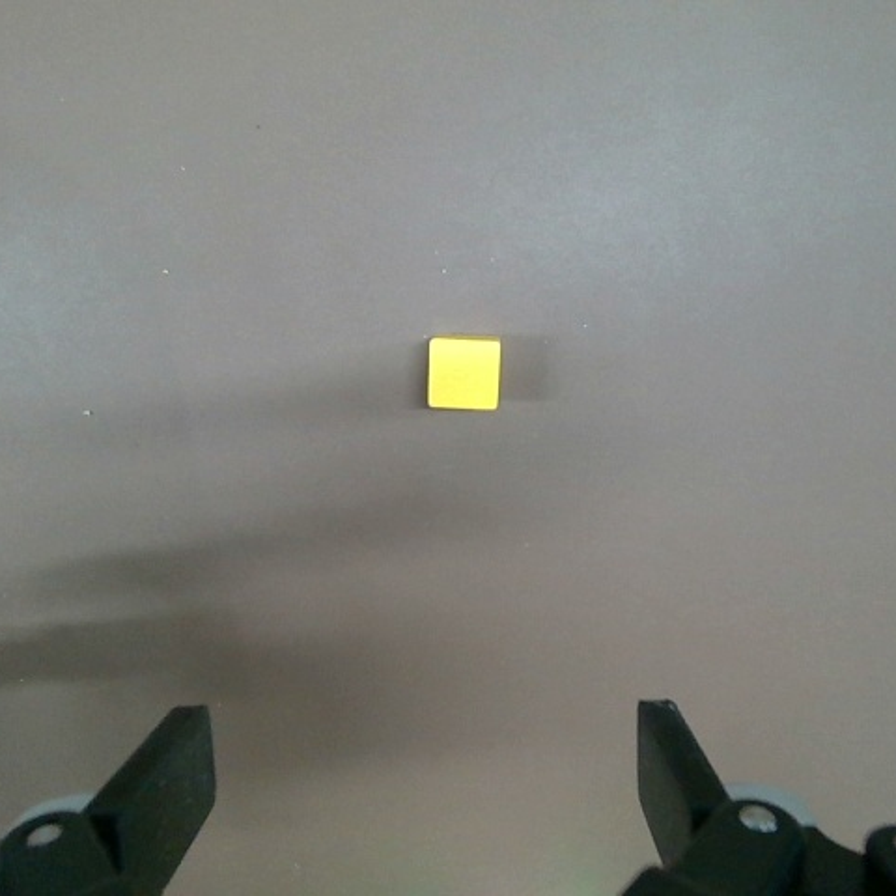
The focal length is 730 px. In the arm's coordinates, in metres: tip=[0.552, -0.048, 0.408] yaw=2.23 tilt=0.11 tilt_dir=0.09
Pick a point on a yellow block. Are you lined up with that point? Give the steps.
Yellow block: at (462, 363)
Spot straight below the gripper: (486, 415)
Offset right in the image ~ -0.016 m
Offset up in the image ~ 0.045 m
Image right, in the arm's axes = (cos(yaw), sin(yaw)) = (cos(2.23), sin(2.23)) = (-0.612, 0.790)
Image up, in the arm's axes = (-sin(yaw), cos(yaw)) = (-0.790, -0.612)
Move = offset right * image right + offset up * image up = -0.016 * (-0.612, 0.790) + 0.045 * (-0.790, -0.612) = (-0.026, -0.040) m
New position = tip + move = (0.552, -0.048) + (-0.026, -0.040) = (0.526, -0.088) m
Length of the move = sqrt((-0.026)**2 + (-0.040)**2) = 0.048 m
Lined up (within 0.02 m)? 0.048 >= 0.02, so no
